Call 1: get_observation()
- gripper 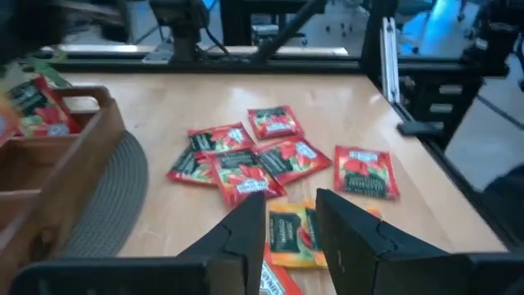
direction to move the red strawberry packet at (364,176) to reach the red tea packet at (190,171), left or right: left
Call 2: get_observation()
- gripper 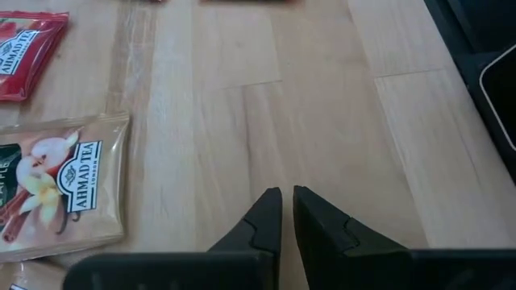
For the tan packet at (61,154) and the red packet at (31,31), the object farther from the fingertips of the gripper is the red packet.
